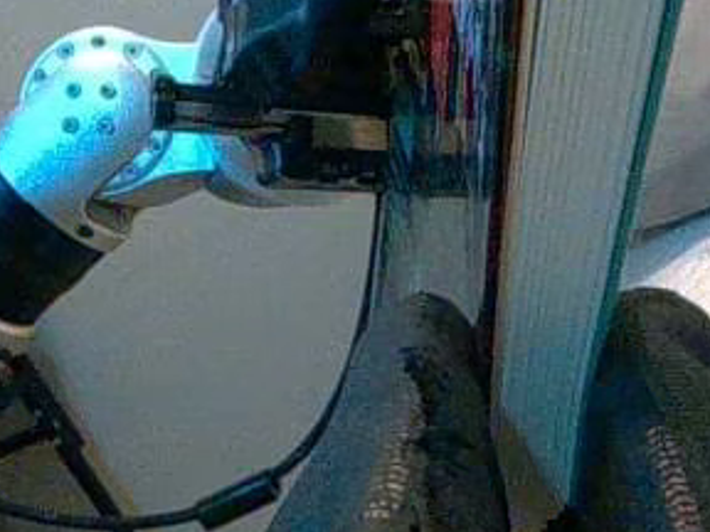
Taking depth into account, the surface at x=168, y=181 and the surface at x=644, y=6 are 270 millimetres apart.
For the surface at x=543, y=195 versus the surface at x=168, y=181, the deeper object is the surface at x=168, y=181.
By my estimate, the surface at x=444, y=437 is 69 millimetres from the camera.
The depth of the surface at x=550, y=129 is 67 millimetres.
The estimated depth of the surface at x=644, y=6 from the camera is 62 millimetres.
